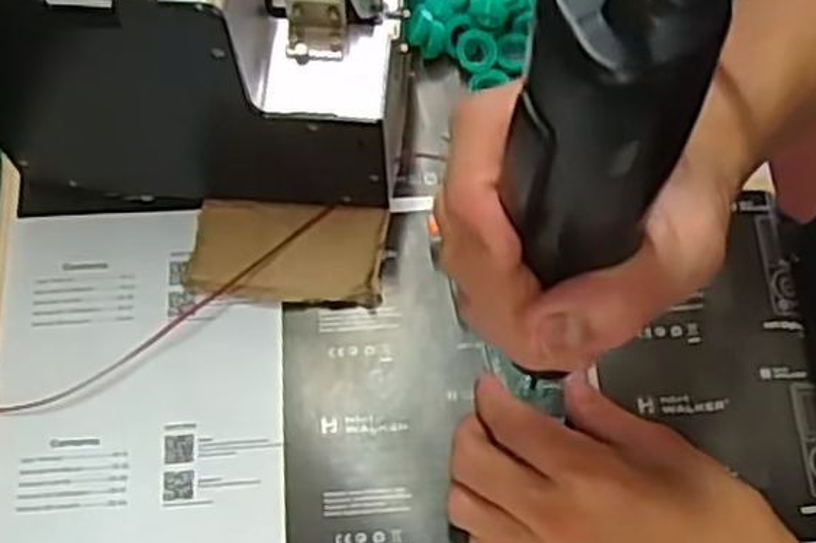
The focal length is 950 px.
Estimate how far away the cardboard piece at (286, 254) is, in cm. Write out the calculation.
Endpoints: (192, 251), (384, 258)
True size ≈ 9.6 cm
Size in the image = √((384 - 192)² + (258 - 251)²) = 192 px
Distance from the camera = focal length × true size / size in the image = 950 × 9.6 / 192 = 47.5 cm
